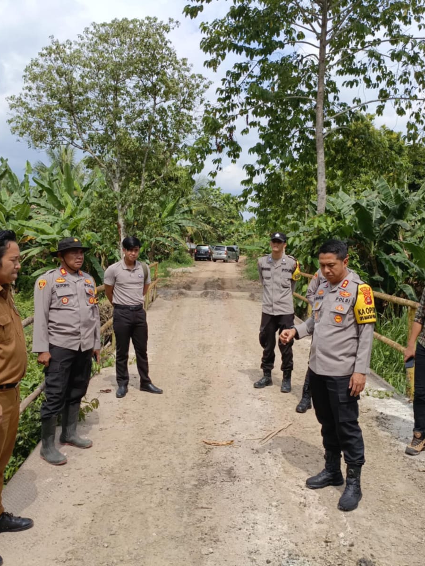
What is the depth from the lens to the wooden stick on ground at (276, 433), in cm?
464.8
